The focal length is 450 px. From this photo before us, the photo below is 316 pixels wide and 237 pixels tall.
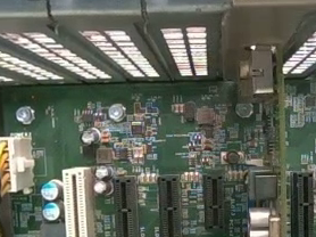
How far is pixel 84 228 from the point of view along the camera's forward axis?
0.662 ft

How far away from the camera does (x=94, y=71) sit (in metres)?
0.183

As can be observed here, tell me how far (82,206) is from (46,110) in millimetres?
48

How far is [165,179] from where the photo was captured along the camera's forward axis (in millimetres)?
208

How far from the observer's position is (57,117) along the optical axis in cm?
21.6

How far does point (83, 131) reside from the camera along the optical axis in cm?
21.5

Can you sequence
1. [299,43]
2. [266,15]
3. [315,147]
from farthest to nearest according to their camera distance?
[315,147] > [299,43] > [266,15]

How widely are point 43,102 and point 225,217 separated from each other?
98 millimetres

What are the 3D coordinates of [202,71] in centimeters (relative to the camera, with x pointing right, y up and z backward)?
(1.8, 1.9, -18.4)

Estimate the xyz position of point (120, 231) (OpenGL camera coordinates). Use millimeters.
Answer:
(-18, -53, -209)

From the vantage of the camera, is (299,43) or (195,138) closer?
(299,43)

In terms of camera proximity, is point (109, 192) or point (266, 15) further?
point (109, 192)

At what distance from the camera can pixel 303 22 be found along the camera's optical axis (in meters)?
0.109

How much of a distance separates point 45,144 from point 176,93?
0.211 feet

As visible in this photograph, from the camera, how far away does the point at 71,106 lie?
8.51 inches

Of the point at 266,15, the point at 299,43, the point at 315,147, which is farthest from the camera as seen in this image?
the point at 315,147

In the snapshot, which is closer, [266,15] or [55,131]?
[266,15]

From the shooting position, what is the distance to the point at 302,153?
7.95 inches

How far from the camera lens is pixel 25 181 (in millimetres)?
205

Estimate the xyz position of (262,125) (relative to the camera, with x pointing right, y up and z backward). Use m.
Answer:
(0.049, -0.003, -0.205)

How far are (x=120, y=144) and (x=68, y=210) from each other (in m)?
0.037

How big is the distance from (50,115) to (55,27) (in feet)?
0.348
